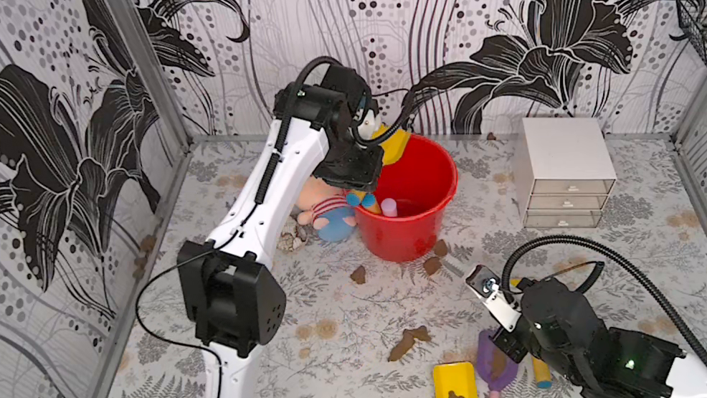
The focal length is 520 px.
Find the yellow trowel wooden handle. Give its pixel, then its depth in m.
(456, 384), 0.863 m
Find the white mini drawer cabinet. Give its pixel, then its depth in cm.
(567, 174), 97.3 cm
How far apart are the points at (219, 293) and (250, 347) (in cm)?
6.9
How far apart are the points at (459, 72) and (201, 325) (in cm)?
76.6
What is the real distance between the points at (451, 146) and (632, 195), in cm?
40.9
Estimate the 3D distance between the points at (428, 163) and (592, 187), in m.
0.320
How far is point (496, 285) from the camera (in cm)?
63.5
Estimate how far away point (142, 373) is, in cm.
89.0
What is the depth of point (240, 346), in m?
0.576
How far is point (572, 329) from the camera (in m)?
0.556
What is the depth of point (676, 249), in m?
1.042
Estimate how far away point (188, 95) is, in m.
1.176
